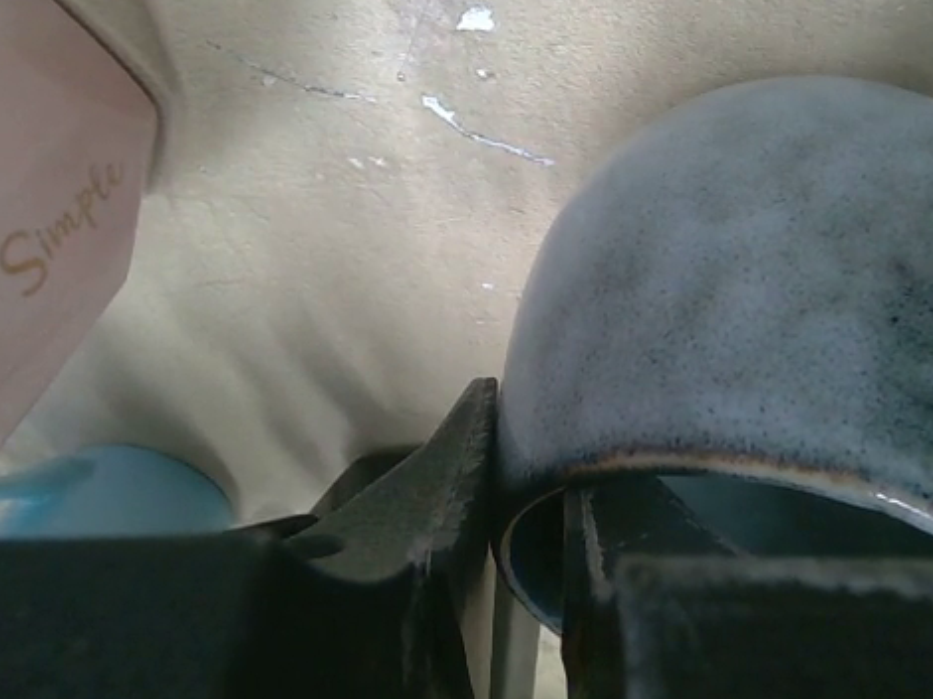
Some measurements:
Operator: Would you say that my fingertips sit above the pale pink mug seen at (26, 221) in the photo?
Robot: No.
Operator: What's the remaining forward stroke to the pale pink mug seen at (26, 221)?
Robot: Estimated 0.8cm.
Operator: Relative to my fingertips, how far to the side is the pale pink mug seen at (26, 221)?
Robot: That's 8.2cm to the left.
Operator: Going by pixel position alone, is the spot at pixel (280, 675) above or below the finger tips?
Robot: The spot at pixel (280, 675) appears below the finger tips in the camera image.
